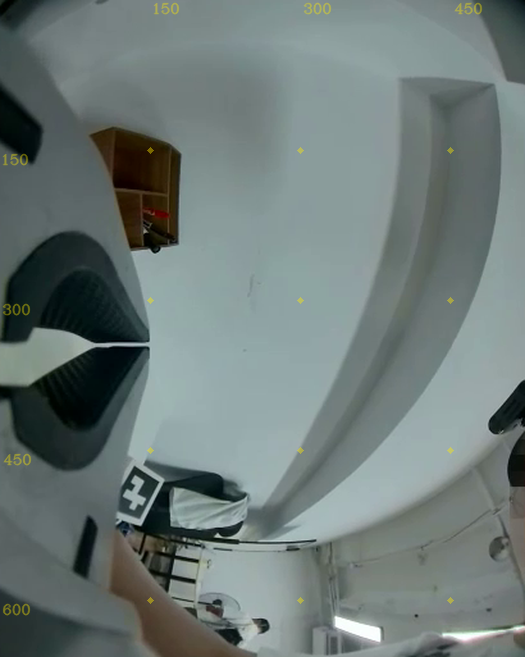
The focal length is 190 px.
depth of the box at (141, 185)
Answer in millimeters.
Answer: 271 millimeters
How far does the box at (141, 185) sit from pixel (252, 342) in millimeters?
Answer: 425 millimeters
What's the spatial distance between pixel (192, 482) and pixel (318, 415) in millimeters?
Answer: 774 millimeters
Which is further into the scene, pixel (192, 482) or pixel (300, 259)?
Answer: Pixel (192, 482)
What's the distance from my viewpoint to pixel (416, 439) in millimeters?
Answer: 484 millimeters
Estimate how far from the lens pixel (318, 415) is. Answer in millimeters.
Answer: 639 millimeters
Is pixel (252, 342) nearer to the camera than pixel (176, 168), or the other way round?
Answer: Pixel (176, 168)
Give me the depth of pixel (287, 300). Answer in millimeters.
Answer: 451 millimeters
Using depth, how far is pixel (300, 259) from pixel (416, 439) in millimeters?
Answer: 665 millimeters
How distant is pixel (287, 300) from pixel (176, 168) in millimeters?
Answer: 370 millimeters
